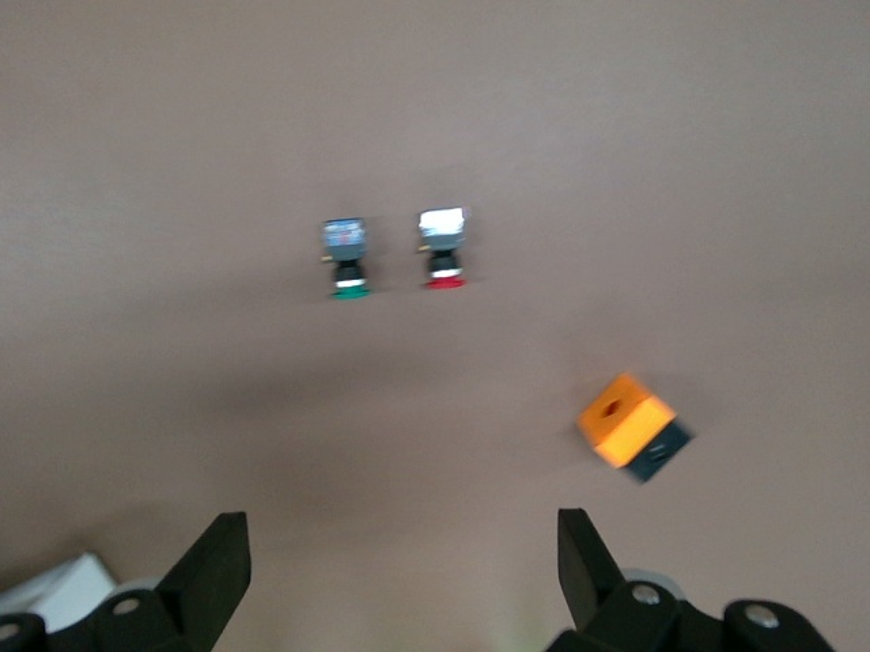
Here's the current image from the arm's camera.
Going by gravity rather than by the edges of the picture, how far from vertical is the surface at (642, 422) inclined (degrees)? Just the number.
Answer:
81
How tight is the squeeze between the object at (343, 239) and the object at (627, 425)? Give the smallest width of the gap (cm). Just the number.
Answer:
26.1
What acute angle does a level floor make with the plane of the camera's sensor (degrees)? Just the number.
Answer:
14
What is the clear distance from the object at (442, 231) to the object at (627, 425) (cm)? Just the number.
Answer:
19.0
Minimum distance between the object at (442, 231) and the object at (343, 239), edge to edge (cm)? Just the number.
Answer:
5.3
